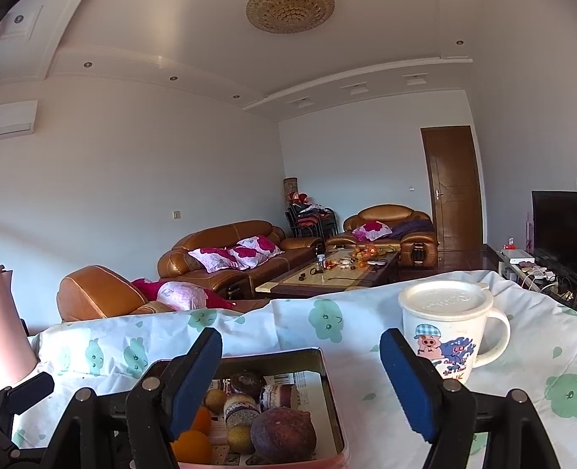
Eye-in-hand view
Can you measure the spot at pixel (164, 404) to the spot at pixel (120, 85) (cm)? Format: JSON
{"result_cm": 334.9}
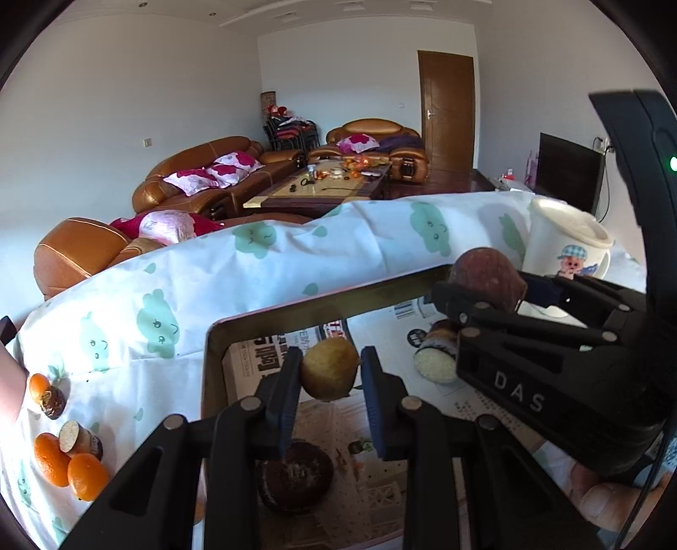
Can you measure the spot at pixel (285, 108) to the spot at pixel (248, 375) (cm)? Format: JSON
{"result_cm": 441.2}
